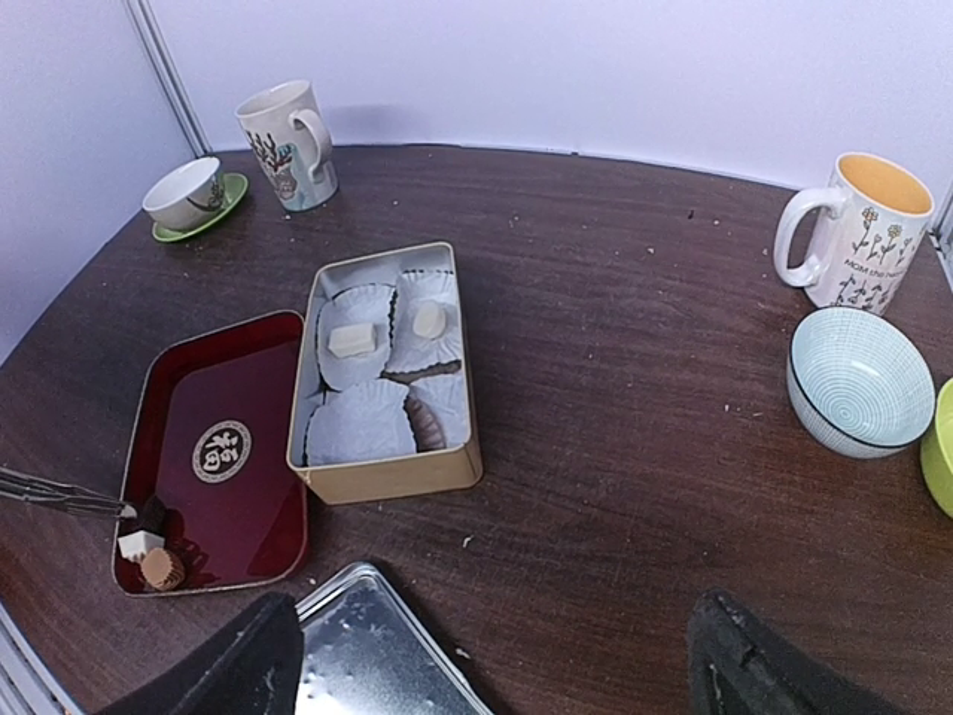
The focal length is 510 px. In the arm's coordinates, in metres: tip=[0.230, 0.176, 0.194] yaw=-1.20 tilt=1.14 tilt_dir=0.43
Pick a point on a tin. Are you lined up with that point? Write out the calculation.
Tin: pixel (390, 474)
Going straight down, the gripper lands at: (539, 685)
Offset right in the picture ≈ -0.080 m
Offset up in the picture ≈ 0.121 m
Picture right, in the arm's axes = (cos(yaw), sin(yaw)) = (cos(-1.20), sin(-1.20)) = (0.362, -0.932)
Picture up, in the arm's axes = (-sin(yaw), cos(yaw)) = (0.932, 0.362)
Move = offset right × picture right + offset up × picture up = -0.080 × (0.362, -0.932) + 0.121 × (0.932, 0.362) = (0.084, 0.118) m
Goal = tip + move = (0.230, 0.176) + (0.084, 0.118) = (0.314, 0.294) m
Length of the move = √(0.084² + 0.118²) = 0.145 m
Lined up (within 0.02 m)? 0.145 ≥ 0.02, so no
